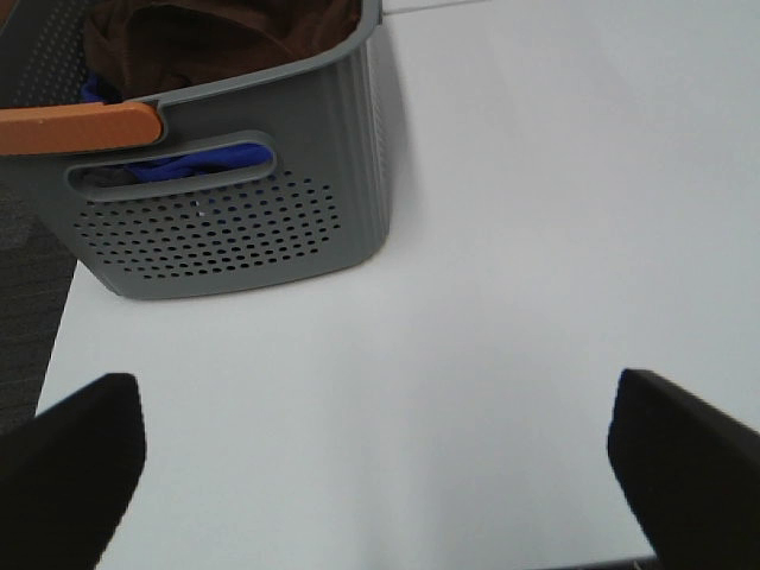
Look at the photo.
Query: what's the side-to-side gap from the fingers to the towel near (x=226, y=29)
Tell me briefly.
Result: From here, 119 mm to the left.
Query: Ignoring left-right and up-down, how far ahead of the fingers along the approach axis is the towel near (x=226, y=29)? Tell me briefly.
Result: 423 mm from the fingertips.
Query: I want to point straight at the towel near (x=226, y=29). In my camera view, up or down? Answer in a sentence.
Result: Move up in the image.
